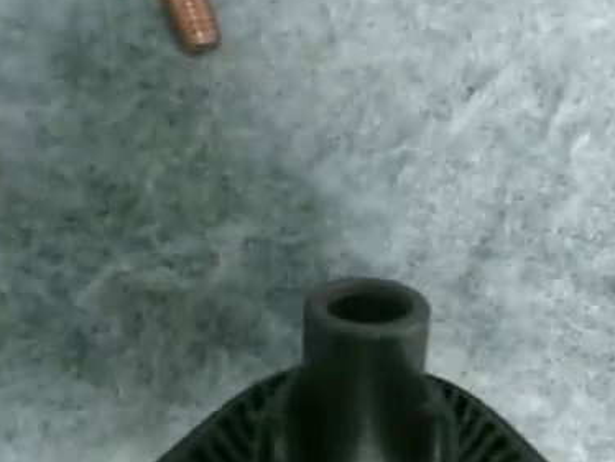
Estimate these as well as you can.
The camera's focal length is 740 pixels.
distance camera to the surface at (272,30): 167 millimetres
measured depth of the surface at (425,420): 109 millimetres
measured distance the surface at (425,420) to the black sleeve at (367,354): 17 millimetres
the surface at (587,135) to the surface at (272,30) straight line: 76 millimetres
farther from camera (the black sleeve at (367,354) vs the surface at (587,135)): The surface at (587,135)
camera range to the surface at (561,115): 168 millimetres
depth to the surface at (336,364): 102 millimetres
